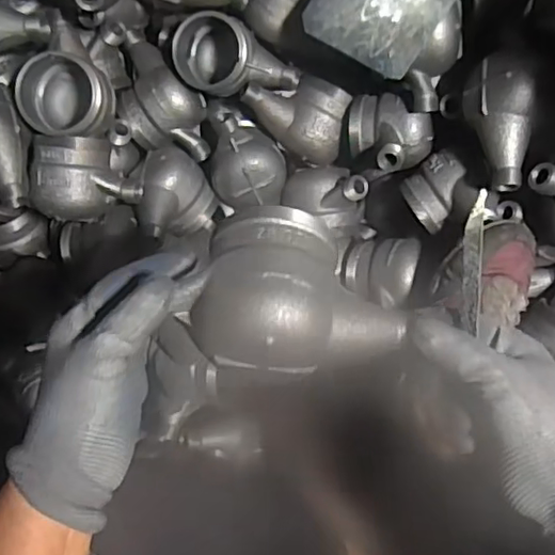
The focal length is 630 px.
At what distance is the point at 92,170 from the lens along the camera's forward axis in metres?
0.612

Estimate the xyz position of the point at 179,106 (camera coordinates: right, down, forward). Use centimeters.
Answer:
(-10.5, -18.4, 66.5)

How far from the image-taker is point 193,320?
1.155 feet

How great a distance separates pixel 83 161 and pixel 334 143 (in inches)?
10.17

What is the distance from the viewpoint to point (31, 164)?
0.608m

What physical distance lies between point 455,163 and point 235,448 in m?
0.374

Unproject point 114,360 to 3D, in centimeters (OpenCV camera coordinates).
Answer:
(-8.0, 4.0, 30.8)

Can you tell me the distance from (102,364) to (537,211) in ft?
1.486

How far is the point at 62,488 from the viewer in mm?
297

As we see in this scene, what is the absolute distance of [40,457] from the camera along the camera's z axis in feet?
0.993

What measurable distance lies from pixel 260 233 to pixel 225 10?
0.379 m

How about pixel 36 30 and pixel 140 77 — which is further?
pixel 140 77

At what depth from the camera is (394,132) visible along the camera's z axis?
61.8cm

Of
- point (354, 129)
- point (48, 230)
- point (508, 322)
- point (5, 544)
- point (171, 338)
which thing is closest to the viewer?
point (5, 544)

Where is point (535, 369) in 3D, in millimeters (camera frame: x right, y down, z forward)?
(135, 48, 332)

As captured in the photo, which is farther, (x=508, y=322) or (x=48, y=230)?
(x=48, y=230)

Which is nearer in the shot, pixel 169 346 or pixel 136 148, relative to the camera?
pixel 169 346

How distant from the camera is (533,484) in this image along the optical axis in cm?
31.7

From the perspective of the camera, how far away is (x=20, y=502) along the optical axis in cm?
29.8

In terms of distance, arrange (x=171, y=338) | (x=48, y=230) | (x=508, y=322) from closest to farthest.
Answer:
1. (x=171, y=338)
2. (x=508, y=322)
3. (x=48, y=230)

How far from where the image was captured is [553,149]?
0.547 meters

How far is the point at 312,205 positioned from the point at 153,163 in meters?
0.176

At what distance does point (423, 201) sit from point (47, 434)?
1.408 feet
